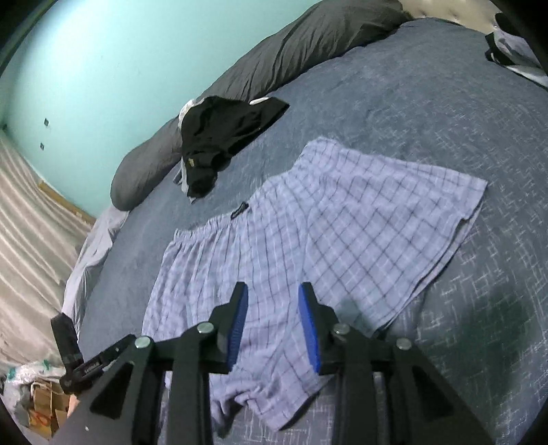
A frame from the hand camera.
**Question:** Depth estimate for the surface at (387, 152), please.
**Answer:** ~19.4cm

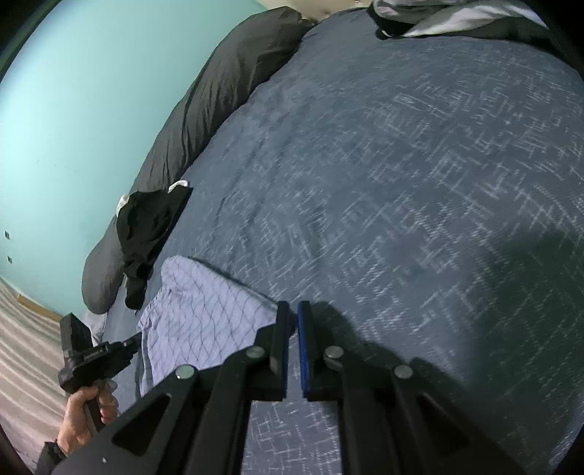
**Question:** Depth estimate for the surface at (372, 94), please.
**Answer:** ~16.6cm

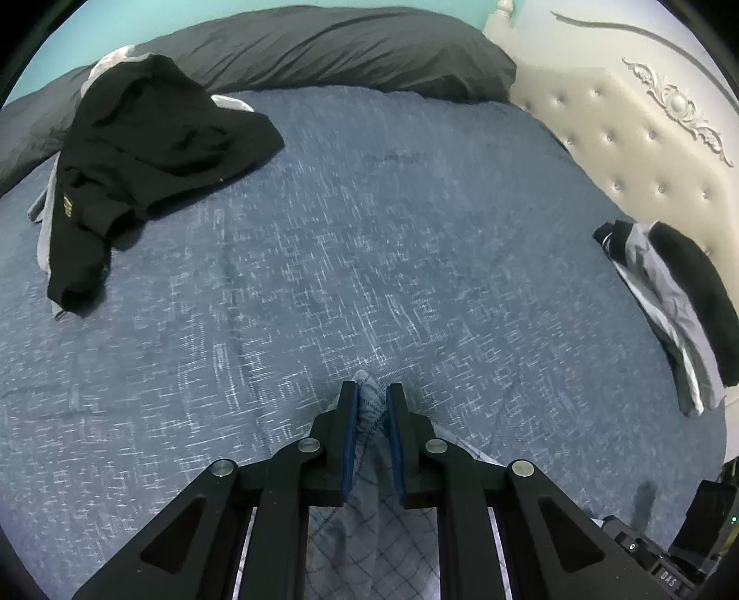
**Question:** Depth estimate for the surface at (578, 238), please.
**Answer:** ~36.7cm

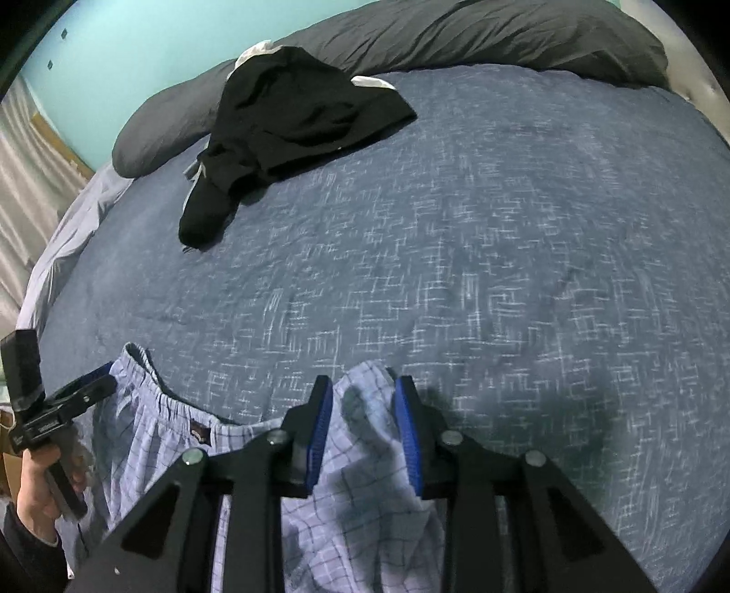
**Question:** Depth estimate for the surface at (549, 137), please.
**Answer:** ~21.5cm

